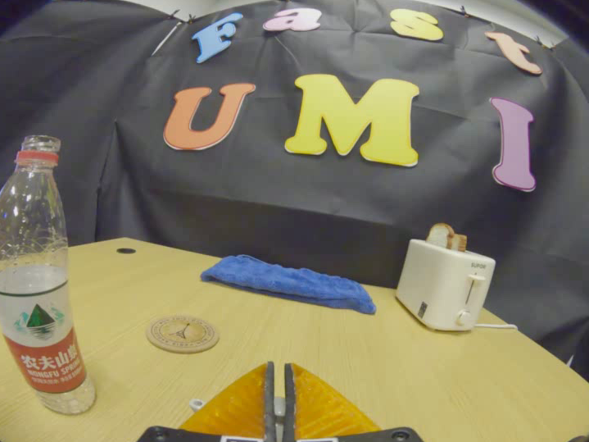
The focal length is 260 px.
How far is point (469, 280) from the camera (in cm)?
37.5
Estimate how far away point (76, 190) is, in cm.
66.5
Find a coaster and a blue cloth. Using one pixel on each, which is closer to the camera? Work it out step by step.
Coaster: pixel (184, 334), depth ≈ 29.0 cm
Blue cloth: pixel (304, 285), depth ≈ 53.5 cm
Depths: 29.0 < 53.5
Answer: coaster
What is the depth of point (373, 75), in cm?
56.2
